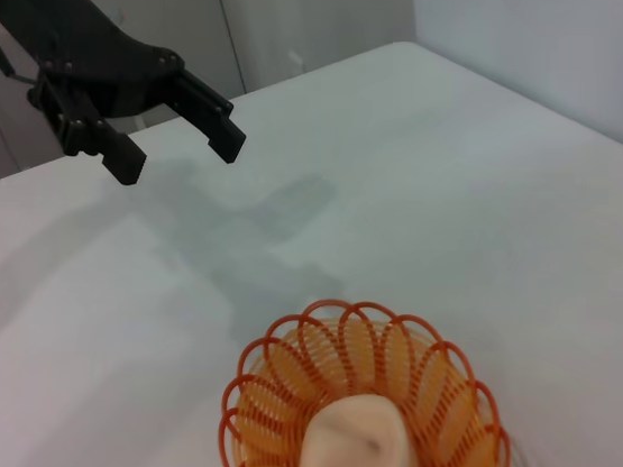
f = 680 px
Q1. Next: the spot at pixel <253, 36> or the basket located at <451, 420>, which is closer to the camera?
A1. basket located at <451, 420>

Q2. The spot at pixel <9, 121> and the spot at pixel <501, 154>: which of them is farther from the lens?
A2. spot at pixel <9, 121>

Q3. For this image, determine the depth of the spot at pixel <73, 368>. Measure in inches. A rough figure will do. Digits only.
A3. 19

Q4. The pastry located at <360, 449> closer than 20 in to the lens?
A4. Yes

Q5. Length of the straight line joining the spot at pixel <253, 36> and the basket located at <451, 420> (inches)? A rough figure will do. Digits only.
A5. 60

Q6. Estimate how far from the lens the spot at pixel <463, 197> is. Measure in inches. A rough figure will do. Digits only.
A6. 23

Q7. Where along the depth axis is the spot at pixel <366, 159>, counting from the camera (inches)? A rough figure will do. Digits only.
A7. 25

